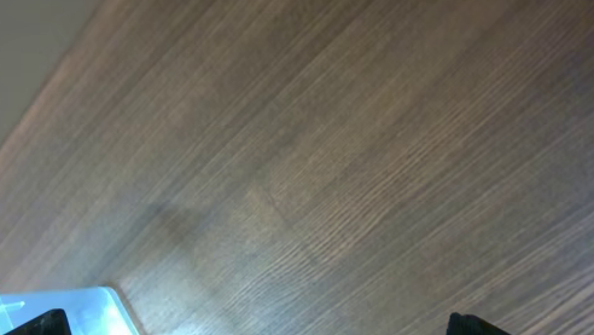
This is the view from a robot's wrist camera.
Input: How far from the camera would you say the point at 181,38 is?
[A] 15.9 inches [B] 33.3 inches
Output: [A] 15.9 inches
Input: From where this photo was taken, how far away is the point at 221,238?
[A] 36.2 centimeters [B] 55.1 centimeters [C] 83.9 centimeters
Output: [A] 36.2 centimeters
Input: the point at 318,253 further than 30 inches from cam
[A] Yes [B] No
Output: [B] No
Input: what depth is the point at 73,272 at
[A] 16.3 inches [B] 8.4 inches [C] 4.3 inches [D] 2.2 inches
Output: [A] 16.3 inches
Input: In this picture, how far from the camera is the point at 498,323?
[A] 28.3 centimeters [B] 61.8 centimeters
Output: [A] 28.3 centimeters
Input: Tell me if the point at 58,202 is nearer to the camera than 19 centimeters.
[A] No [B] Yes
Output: [A] No
